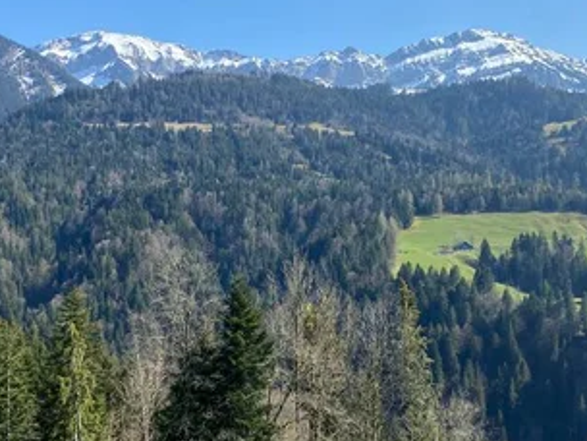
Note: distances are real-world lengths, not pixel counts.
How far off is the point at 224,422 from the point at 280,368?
557 cm

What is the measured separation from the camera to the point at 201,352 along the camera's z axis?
5074 cm

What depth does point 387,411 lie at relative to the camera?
6286cm

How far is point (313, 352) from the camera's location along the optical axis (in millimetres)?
49995

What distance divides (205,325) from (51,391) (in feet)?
41.7

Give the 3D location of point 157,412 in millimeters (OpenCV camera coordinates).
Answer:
(-10552, 14932, 56564)

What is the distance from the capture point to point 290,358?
2027 inches

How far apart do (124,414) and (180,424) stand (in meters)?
15.0

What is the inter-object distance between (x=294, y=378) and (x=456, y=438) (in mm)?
16802

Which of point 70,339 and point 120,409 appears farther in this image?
point 120,409

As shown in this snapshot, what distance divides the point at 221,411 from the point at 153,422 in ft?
36.2

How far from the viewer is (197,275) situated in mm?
60016

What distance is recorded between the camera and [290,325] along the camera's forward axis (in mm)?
51484

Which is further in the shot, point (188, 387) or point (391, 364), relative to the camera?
point (391, 364)

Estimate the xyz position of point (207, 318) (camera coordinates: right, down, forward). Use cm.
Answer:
(-647, 737, 5518)

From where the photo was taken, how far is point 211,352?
5040 cm

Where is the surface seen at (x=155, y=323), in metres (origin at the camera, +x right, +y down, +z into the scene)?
(-10.47, 7.88, 55.47)

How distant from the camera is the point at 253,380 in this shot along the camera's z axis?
49.5 m

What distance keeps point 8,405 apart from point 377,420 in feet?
91.3

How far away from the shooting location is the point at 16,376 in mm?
54221
